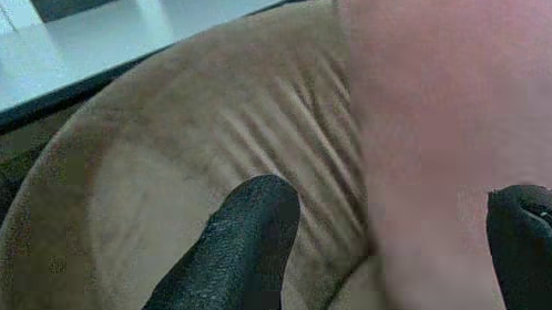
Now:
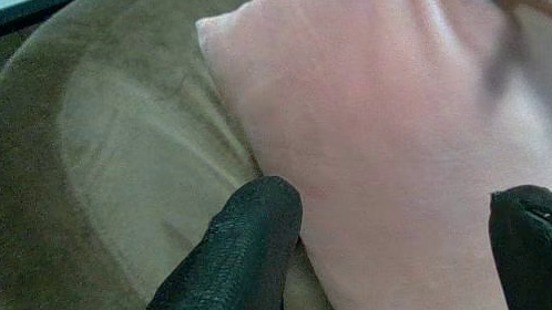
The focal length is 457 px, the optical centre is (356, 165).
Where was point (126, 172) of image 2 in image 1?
[154, 256]
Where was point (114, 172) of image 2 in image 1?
[142, 257]
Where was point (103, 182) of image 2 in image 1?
[131, 268]
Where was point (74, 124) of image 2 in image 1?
[105, 209]
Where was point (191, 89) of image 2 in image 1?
[219, 165]
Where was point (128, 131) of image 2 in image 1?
[157, 213]
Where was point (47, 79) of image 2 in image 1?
[81, 163]
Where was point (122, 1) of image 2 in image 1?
[155, 83]
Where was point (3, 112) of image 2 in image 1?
[39, 199]
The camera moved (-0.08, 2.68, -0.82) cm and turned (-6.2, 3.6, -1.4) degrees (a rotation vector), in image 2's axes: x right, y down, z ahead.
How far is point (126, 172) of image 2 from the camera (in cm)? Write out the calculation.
Match in image 1: (154, 256)
Lens distortion: small
Corrected for the turn = (154, 256) rotated by (6.2, -3.6, 1.4) degrees = (120, 202)
Disparity in y = 202 - 172 = 30 px
Pixels from centre = 202 - 165 = 37 px
Depth = (focal length * move down - pixels from centre * move ahead) / disparity = (457 * 2.68 - 37 * (-0.82)) / 30 = (1224.76 - (-30.34)) / 30 = 1255.1 / 30 = 41.8 cm
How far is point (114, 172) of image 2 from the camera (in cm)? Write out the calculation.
Match in image 1: (142, 257)
Lens distortion: small
Corrected for the turn = (142, 257) rotated by (6.2, -3.6, 1.4) degrees = (108, 203)
Disparity in y = 203 - 172 = 31 px
Pixels from centre = 203 - 165 = 38 px
Depth = (focal length * move down - pixels from centre * move ahead) / disparity = (457 * 2.68 - 38 * (-0.82)) / 31 = (1224.76 - (-31.16)) / 31 = 1255.92 / 31 = 40.5 cm
